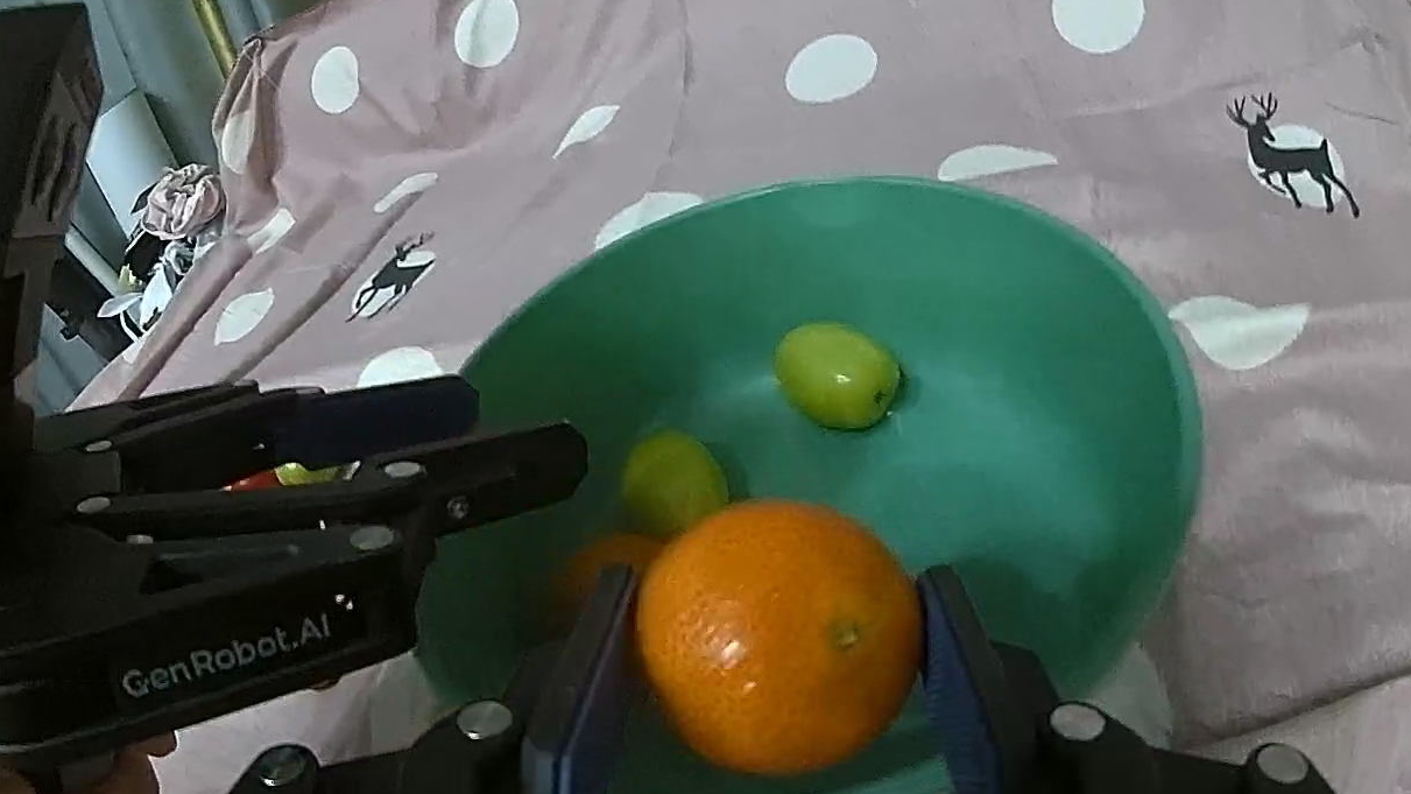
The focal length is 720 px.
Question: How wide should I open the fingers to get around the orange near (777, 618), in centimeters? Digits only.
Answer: 4.1

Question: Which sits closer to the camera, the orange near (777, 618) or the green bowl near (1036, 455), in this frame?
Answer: orange

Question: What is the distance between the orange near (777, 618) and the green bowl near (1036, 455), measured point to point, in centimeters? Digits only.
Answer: 15.3

